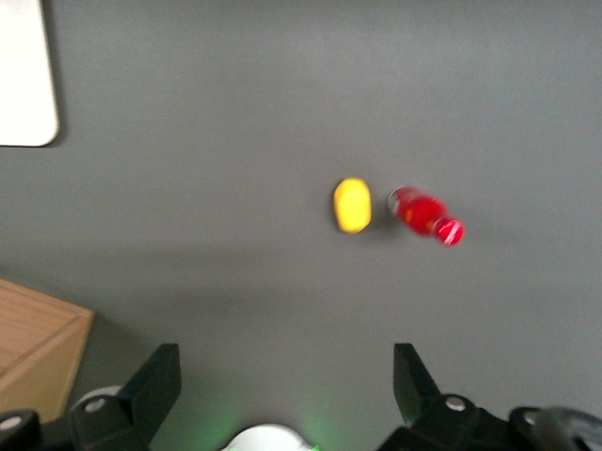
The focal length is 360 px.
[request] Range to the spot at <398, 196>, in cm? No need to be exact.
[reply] About 52cm.
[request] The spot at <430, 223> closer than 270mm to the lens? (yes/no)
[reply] No
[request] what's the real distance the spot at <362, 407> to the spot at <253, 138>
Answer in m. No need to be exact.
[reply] I'd say 0.50m.
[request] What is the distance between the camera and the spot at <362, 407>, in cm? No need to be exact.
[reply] That's 65cm.
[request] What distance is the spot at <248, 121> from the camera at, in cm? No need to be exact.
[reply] Maybe 52cm.
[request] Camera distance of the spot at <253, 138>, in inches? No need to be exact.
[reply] I'd estimate 21in.
